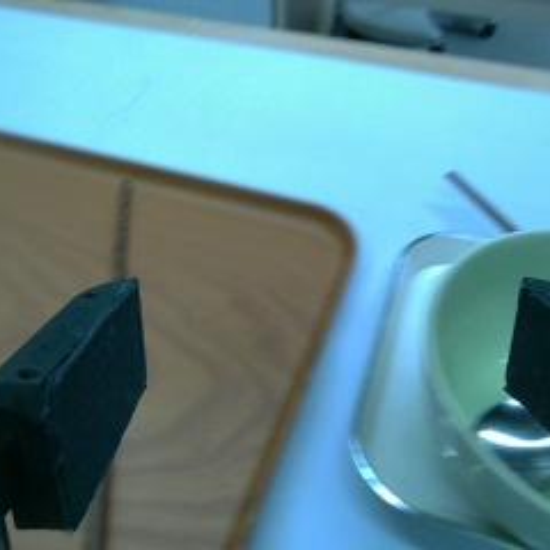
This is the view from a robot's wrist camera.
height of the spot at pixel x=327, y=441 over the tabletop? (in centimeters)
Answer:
0.0
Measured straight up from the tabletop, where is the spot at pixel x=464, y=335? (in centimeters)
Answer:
3.5
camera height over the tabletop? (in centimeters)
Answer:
19.5
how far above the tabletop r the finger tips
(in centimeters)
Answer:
10.8
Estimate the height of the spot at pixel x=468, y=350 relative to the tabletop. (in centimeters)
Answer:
2.8
